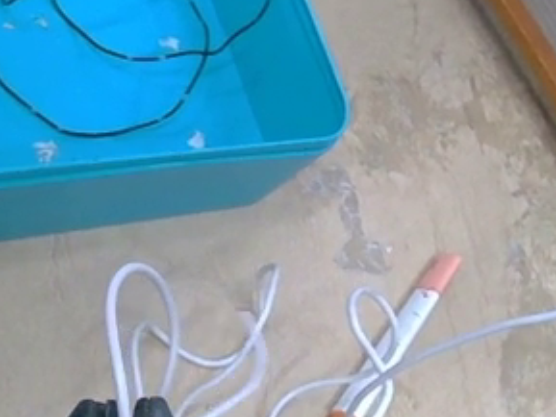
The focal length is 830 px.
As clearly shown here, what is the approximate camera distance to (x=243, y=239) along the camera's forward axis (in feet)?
1.203

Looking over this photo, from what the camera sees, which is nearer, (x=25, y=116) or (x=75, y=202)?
(x=75, y=202)

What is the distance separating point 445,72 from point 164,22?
0.187 meters

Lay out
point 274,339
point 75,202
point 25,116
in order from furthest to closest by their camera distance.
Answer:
1. point 274,339
2. point 25,116
3. point 75,202

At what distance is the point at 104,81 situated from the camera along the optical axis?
13.94 inches

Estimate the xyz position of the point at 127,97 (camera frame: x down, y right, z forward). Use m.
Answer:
(-0.048, -0.066, 0.357)

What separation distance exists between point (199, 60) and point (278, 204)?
7.6 centimetres

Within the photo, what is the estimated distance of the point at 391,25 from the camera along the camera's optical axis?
490 mm

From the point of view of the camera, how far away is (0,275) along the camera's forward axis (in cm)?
29.4

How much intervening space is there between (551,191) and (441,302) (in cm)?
13.4

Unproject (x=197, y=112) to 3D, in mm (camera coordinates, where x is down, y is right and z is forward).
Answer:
(-43, -38, 377)

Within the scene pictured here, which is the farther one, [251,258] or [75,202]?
[251,258]

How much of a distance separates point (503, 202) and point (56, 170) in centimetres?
29.6

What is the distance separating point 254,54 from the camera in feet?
1.275

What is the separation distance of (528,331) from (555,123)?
15.3 cm

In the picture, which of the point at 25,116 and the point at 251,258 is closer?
the point at 25,116

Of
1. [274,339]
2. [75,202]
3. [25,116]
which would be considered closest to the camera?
[75,202]

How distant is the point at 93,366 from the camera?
301mm

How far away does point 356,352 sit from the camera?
378mm

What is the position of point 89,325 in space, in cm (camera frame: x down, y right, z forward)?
(4.5, -7.2, 30.7)

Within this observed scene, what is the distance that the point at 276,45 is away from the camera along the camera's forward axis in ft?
1.231

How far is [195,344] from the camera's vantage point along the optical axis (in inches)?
13.00

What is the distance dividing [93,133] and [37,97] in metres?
0.027
